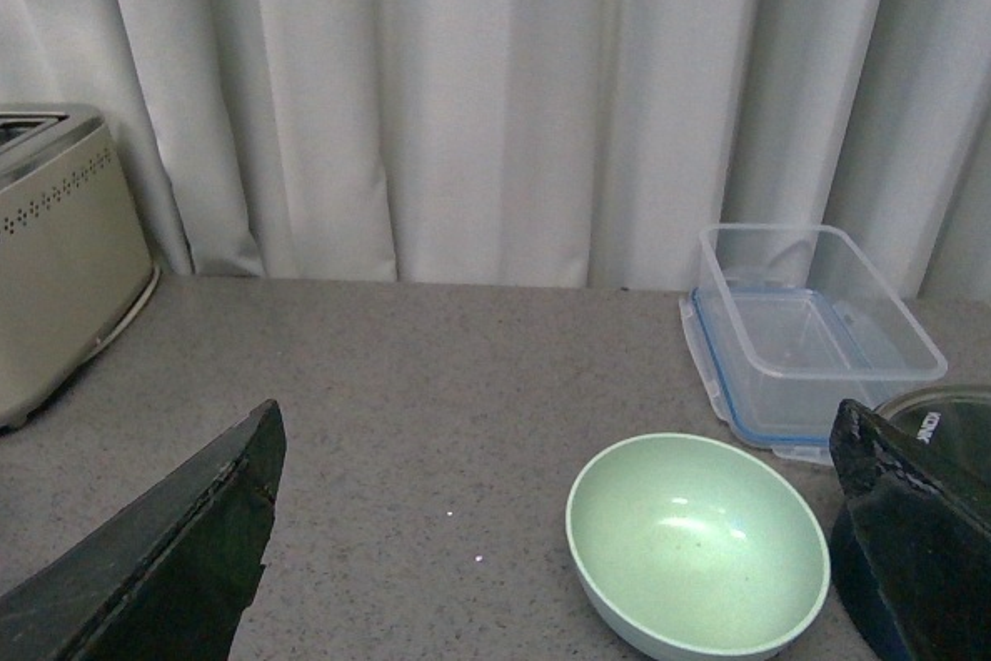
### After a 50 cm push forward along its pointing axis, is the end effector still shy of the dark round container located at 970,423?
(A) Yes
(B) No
B

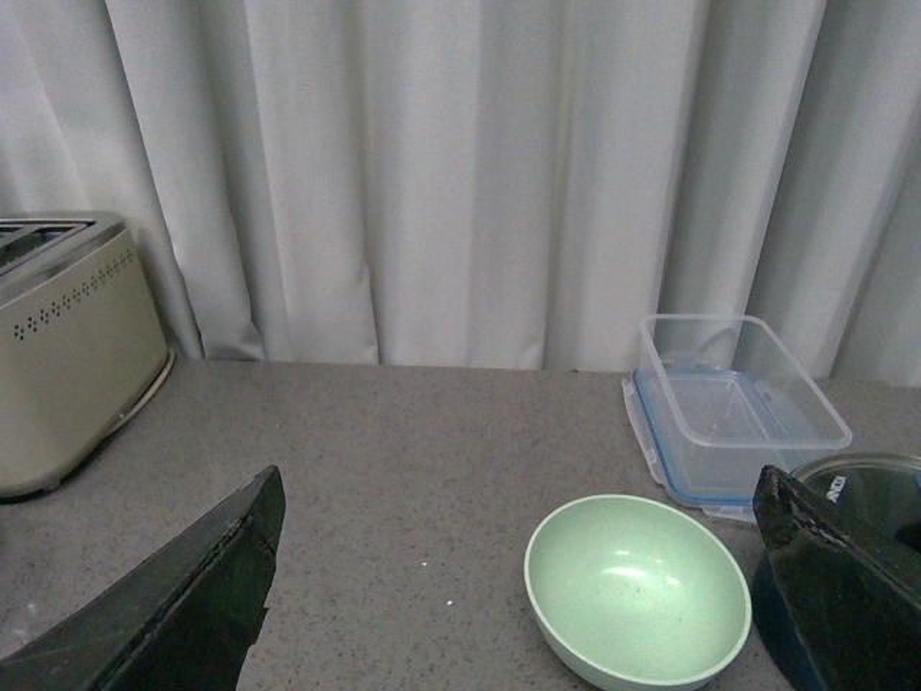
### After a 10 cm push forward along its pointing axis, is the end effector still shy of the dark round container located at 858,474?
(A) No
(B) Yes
B

